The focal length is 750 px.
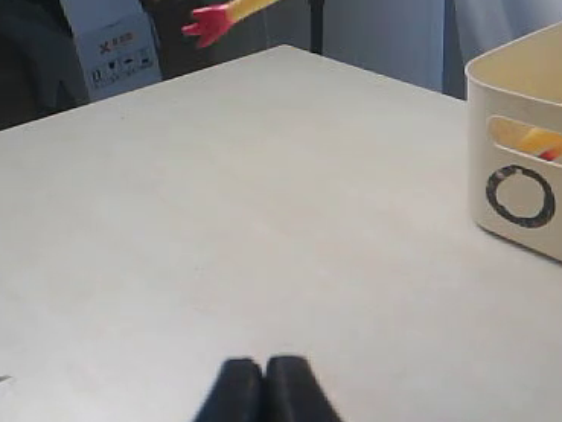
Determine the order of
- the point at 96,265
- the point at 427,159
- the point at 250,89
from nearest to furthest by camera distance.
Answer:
the point at 96,265 < the point at 427,159 < the point at 250,89

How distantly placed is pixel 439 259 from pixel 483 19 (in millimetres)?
731

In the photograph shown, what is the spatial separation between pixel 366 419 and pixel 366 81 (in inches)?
25.06

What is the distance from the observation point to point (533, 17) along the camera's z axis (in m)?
1.11

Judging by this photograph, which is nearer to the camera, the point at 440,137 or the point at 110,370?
the point at 110,370

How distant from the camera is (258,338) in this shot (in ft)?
1.89

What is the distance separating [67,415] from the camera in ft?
1.70

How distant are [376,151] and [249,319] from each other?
1.054ft

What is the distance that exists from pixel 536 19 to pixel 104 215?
2.303ft

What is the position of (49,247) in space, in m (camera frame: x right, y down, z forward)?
(-0.221, 0.035, 0.714)

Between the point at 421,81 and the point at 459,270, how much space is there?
937 millimetres

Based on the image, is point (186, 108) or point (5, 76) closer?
point (186, 108)

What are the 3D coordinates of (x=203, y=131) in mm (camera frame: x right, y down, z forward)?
(-97, -98, 929)

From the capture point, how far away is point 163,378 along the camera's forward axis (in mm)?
544

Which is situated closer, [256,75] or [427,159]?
[427,159]

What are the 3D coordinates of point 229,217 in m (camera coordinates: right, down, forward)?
(-0.051, 0.006, 0.741)

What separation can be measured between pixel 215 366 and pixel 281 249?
161 millimetres

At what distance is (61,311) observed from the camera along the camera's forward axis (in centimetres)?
62.3

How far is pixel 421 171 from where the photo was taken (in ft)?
2.61

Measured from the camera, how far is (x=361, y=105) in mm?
964

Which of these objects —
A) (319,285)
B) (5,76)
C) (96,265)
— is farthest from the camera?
(5,76)

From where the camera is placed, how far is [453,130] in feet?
2.88

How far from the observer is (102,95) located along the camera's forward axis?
1833 mm
